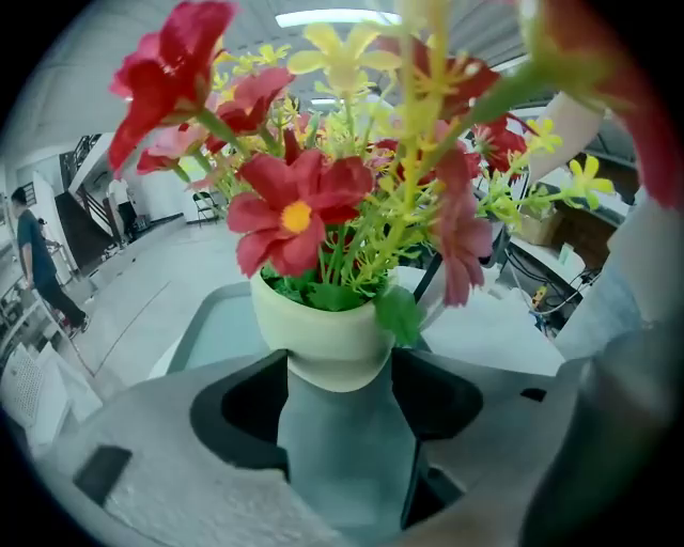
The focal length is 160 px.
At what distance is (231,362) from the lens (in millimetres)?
60

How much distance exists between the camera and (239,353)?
0.126 metres

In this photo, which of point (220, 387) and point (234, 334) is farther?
point (234, 334)

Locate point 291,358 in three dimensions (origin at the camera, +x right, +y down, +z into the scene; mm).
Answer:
(-36, 62, 103)

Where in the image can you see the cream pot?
(320, 335)

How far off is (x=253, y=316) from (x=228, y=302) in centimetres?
5.1

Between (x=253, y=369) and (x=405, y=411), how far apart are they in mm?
81

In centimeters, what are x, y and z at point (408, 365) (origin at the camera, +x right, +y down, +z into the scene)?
(3.3, 4.8, 7.1)

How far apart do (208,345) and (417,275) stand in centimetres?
28.7

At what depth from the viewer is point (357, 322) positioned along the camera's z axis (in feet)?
0.272

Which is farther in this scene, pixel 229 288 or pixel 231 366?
pixel 229 288

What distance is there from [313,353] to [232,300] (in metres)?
0.149

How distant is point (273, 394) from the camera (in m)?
0.065

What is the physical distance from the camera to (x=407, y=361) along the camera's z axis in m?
0.073

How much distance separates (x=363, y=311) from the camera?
3.24 inches

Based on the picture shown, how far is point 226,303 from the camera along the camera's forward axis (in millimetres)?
179

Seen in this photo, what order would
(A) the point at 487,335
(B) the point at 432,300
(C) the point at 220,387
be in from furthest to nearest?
(A) the point at 487,335 → (B) the point at 432,300 → (C) the point at 220,387

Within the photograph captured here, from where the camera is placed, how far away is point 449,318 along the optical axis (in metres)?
0.165
